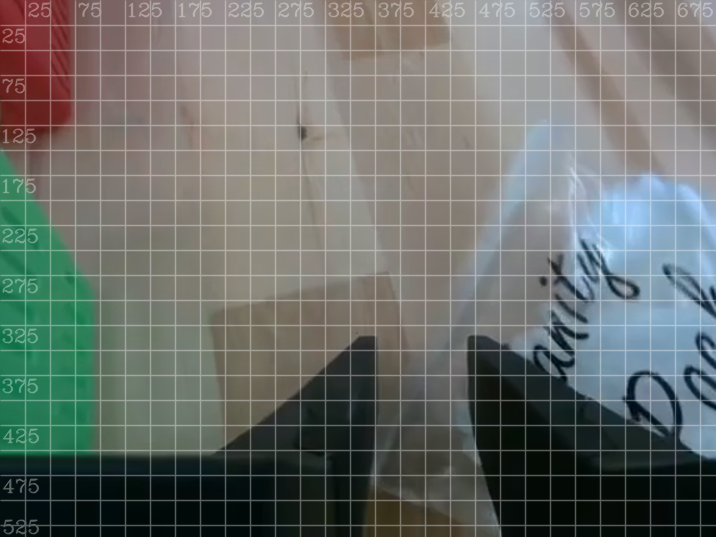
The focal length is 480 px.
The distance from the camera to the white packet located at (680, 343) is 10 cm.
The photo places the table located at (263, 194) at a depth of 14 cm.
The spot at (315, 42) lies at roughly 16 cm from the camera.
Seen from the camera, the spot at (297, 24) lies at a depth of 16 cm.
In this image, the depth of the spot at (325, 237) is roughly 13 cm.
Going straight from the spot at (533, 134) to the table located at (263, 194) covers 8 cm.
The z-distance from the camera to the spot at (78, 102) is 15 cm.
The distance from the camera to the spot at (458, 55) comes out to 16 cm.
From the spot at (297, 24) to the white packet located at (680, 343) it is 15 cm.
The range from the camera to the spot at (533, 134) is 14 cm.
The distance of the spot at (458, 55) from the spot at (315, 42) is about 5 cm.
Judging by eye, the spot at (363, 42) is 16 cm from the camera.
